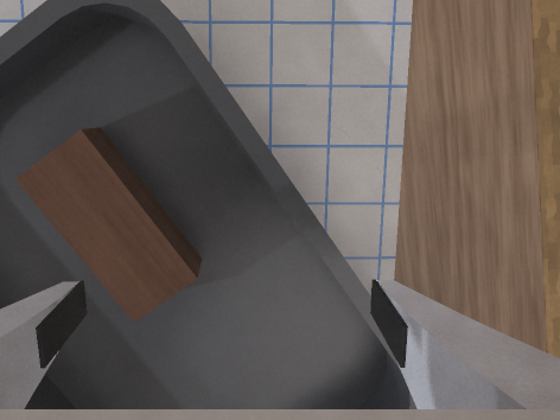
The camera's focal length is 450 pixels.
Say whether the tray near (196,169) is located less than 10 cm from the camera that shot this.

No

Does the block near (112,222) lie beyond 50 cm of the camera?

No

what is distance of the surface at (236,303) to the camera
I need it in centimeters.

23.3 cm

